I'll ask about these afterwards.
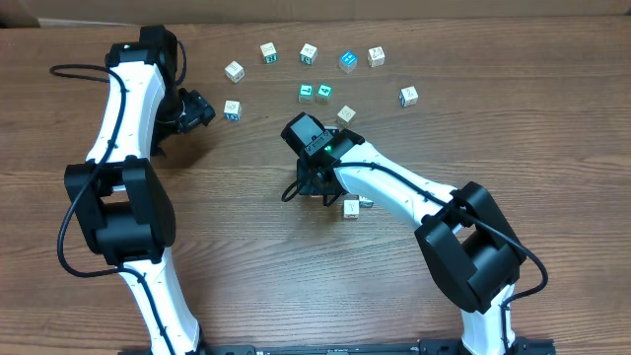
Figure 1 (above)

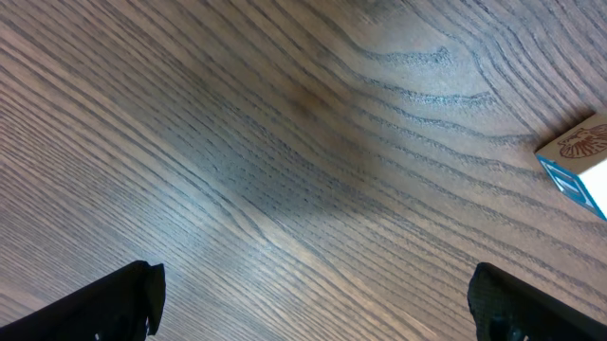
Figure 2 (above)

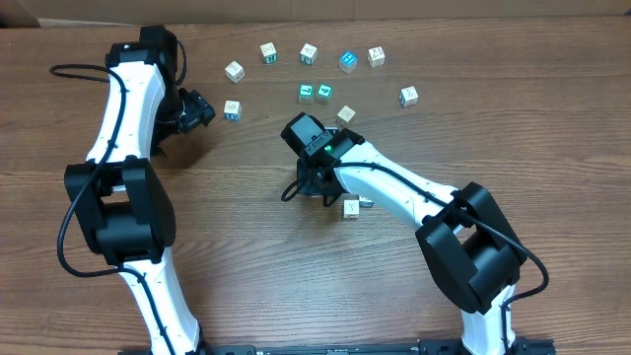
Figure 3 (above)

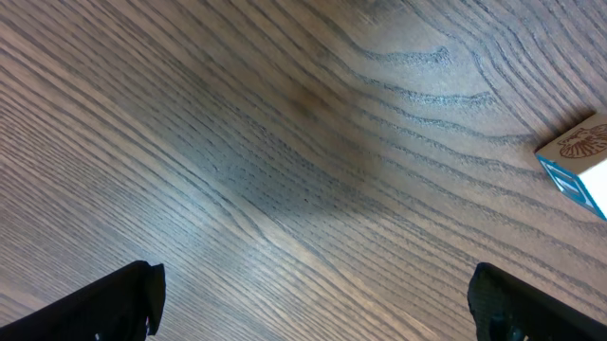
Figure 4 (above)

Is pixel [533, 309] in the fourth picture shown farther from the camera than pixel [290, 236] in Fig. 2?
No

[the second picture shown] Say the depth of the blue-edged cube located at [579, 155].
12.8cm

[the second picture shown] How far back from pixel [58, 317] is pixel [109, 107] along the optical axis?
9.5cm

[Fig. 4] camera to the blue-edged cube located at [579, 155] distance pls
12.8cm

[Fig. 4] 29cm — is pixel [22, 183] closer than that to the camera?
Yes

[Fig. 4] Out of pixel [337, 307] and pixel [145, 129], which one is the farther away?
Pixel [337, 307]

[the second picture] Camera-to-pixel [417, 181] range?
15.9cm

